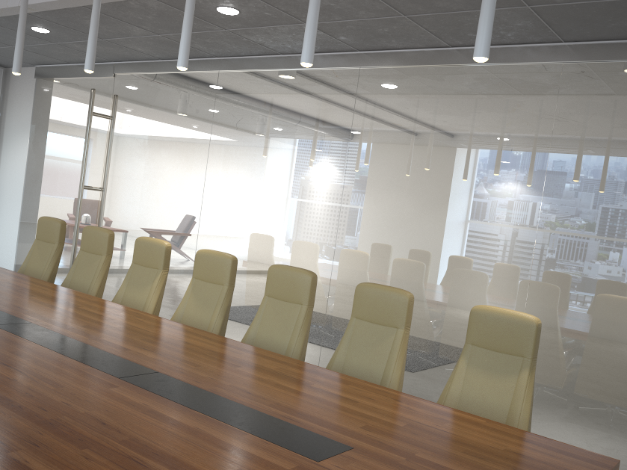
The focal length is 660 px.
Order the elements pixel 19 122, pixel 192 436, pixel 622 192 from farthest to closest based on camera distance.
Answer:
pixel 19 122 > pixel 622 192 > pixel 192 436

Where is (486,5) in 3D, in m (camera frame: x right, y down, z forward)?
(0.78, -1.04, 3.04)

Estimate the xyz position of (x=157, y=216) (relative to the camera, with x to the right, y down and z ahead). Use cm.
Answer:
(-201, -24, 845)

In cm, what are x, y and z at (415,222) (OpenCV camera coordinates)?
(96, -12, 634)

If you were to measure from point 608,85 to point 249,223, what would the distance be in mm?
3905

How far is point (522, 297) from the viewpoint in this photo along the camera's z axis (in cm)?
572

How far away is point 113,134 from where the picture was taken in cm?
906

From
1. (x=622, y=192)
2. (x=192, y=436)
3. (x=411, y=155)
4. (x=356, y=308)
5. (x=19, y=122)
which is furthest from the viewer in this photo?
(x=19, y=122)

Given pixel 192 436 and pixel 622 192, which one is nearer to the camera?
pixel 192 436

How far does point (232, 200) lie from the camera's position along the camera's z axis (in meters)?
7.71

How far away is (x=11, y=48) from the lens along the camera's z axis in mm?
9019

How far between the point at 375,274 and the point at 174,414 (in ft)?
12.9

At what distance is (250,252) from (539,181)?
3262mm

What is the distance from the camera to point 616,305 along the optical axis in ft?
17.4

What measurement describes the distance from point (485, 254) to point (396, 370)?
6.61 feet

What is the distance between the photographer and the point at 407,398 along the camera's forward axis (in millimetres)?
3638

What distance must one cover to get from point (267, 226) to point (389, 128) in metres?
1.79

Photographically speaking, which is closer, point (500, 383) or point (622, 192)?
point (500, 383)

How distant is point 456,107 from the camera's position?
20.2 feet

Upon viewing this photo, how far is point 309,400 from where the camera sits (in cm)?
334

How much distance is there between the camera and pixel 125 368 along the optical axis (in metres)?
3.43

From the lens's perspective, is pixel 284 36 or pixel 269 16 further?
pixel 284 36

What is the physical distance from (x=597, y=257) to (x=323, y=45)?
328 cm
